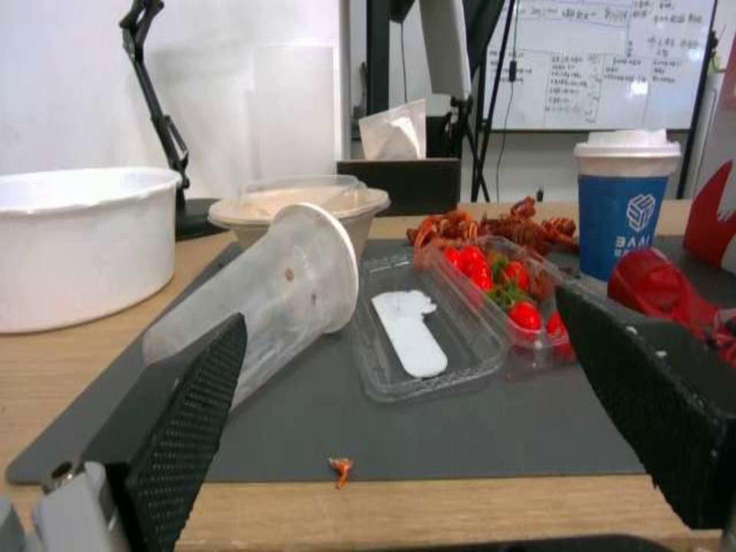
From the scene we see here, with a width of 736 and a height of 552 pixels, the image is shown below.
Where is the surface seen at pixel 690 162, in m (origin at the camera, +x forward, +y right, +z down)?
(2.702, 2.360, -0.642)

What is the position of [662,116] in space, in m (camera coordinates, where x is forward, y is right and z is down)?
(2.568, 2.052, -0.846)

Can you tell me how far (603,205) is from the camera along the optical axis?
0.363 metres

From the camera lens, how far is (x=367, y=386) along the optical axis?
257 millimetres

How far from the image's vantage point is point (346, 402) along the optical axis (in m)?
0.252

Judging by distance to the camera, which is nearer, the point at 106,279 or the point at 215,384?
the point at 215,384

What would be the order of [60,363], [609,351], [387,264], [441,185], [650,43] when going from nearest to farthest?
[609,351] → [60,363] → [387,264] → [441,185] → [650,43]

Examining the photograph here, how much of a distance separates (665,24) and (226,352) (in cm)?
326.5

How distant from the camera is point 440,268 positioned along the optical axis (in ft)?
1.270

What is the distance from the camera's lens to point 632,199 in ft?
1.142

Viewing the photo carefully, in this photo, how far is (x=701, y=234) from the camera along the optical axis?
18.90 inches

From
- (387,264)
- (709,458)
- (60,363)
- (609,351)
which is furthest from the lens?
(387,264)

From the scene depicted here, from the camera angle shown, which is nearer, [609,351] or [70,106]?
[609,351]

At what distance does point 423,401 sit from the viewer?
253 millimetres

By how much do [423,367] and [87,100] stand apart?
31.76 inches

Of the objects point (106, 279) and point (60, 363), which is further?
point (106, 279)

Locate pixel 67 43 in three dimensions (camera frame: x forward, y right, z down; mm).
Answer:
(701, -570, -336)

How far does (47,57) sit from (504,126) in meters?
2.375

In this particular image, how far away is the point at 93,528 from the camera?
0.194 feet

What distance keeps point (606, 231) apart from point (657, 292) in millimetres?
88

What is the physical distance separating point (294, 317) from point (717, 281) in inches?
18.75

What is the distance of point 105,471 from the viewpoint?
2.56 inches

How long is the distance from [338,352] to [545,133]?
267.0 centimetres
